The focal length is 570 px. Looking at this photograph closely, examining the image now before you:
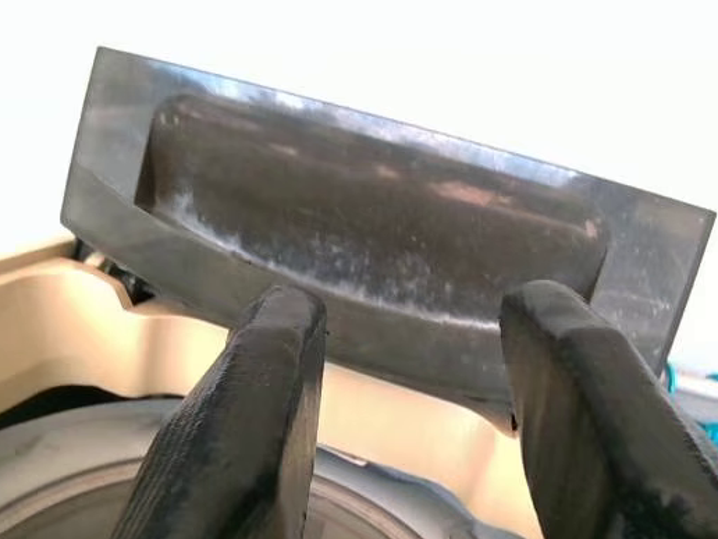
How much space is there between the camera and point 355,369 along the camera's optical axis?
39.1 centimetres

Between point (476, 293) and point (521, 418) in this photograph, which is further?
point (476, 293)

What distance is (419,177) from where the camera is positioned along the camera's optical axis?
36.6 centimetres

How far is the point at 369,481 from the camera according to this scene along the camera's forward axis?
0.41 m

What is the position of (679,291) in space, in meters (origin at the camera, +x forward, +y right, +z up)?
(0.333, 0.190, -0.013)

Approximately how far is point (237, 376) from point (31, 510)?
388mm

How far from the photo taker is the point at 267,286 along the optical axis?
1.301 feet

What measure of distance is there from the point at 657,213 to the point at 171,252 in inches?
12.67

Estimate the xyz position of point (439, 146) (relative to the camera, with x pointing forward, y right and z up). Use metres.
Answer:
(0.367, 0.052, 0.080)

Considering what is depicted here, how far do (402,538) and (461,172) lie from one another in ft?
0.82

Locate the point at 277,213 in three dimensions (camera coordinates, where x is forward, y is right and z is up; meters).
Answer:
(0.390, -0.055, 0.038)

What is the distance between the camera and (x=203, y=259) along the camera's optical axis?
406 mm

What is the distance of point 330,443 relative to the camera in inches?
16.33

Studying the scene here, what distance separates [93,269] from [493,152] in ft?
0.96

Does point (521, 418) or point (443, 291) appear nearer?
point (521, 418)

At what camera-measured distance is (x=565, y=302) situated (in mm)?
86

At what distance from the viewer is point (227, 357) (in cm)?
7.0

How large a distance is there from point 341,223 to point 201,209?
0.10 metres

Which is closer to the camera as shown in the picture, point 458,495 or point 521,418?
point 521,418

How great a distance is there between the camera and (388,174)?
0.37 metres

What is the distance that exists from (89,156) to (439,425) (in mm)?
312
